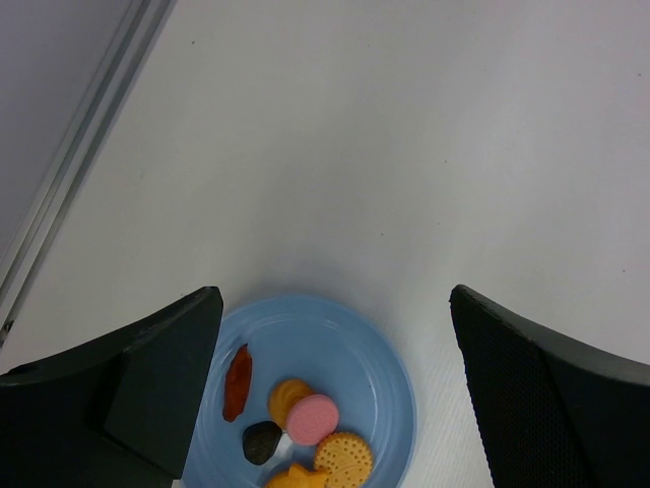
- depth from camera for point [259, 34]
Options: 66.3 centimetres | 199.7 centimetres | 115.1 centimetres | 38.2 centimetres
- 38.2 centimetres
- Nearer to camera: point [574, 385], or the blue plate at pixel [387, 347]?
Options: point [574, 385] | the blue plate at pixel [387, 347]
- point [574, 385]
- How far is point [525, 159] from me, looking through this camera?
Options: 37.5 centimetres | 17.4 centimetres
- 37.5 centimetres
